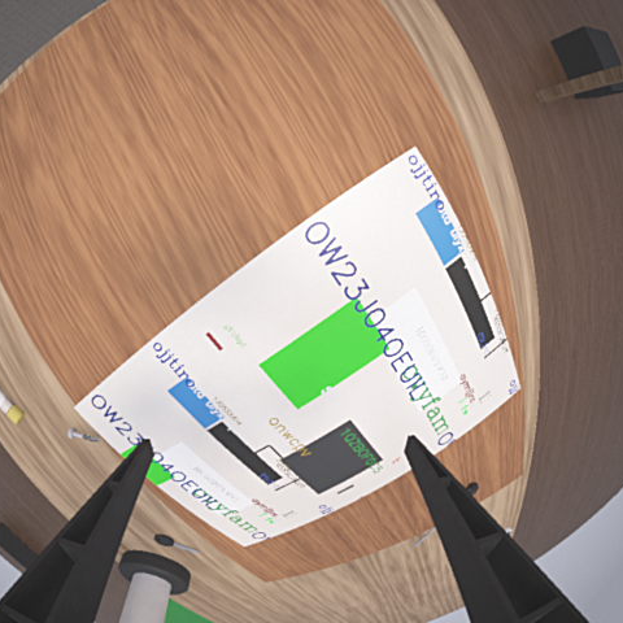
how far to the bolt from the fingertips
Report lengths in millimetres. A rough figure will do. Number only. -> 196
how far forward must the claw go to be level with the sheet of paper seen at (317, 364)
Report lengths in millimetres. A rough figure will do. Number only. -> 89
How far are the pincers' tips from the key? Report lengths in millimetres. A rough figure will do. Number only. -> 266
Point (236, 49): how far in front of the fingers, along the direction the hand points? Report lengths in millimetres. A rough figure will do. Number only. -> 89
How far forward must the end effector still travel before its fingertips come level with point (441, 155)? Report lengths in millimetres. A rough figure will do. Number only. -> 91
gap between jaw tips and point (187, 83)? Report lengths in millimetres. A rough figure will do. Number only. -> 190
Is the gripper to the left of the sheet of paper in the image? Yes or no? -> Yes.
